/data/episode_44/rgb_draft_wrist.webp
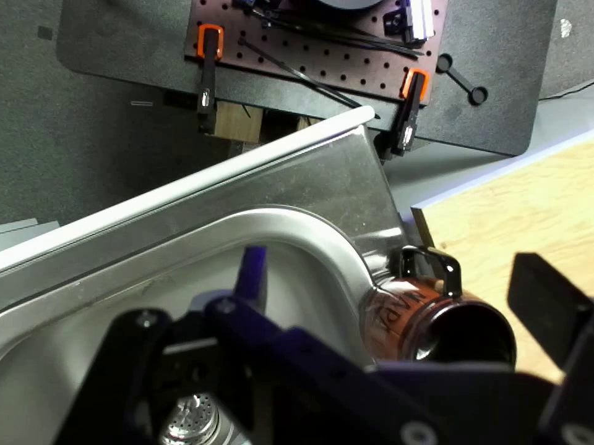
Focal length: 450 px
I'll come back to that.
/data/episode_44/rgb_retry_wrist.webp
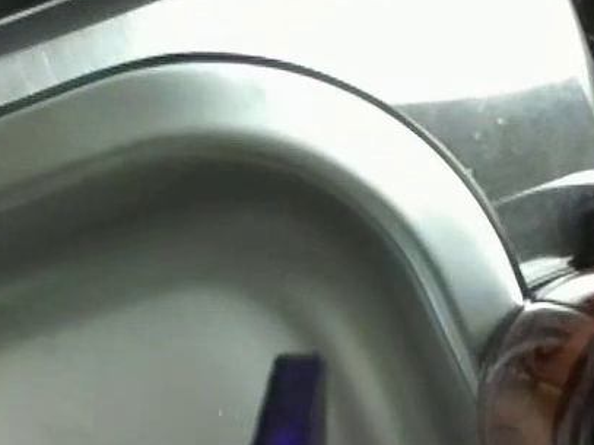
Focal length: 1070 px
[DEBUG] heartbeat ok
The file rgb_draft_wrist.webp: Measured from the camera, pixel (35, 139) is 1.237 m away.
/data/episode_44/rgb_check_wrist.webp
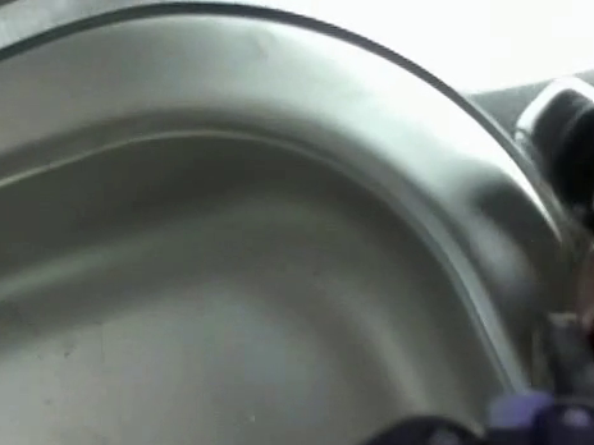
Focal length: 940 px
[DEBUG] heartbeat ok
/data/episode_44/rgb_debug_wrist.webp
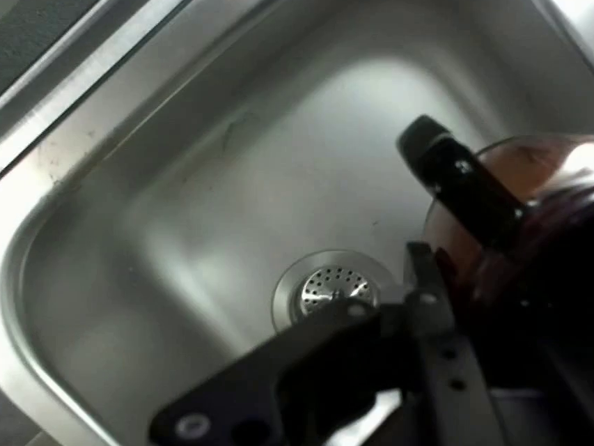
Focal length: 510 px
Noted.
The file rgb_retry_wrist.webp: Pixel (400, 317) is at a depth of 0.407 m.
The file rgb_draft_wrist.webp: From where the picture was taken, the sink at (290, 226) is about 0.423 m away.
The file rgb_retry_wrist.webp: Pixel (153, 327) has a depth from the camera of 0.486 m.
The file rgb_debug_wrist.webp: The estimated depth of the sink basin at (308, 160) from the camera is 0.411 m.
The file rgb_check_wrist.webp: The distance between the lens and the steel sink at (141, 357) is 0.395 m.
